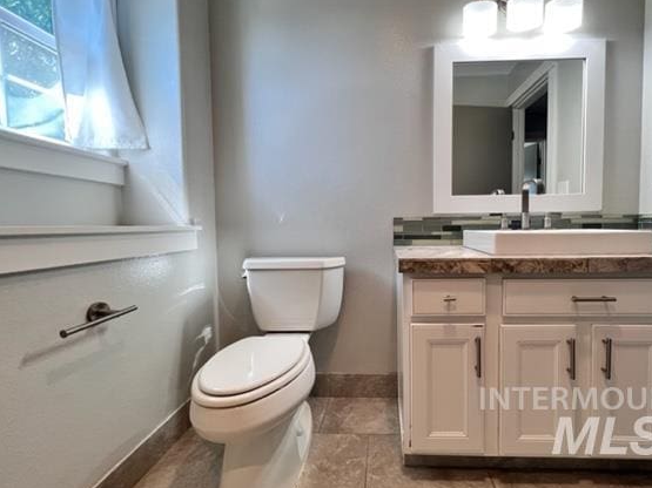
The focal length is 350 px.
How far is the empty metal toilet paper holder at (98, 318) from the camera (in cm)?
107.1
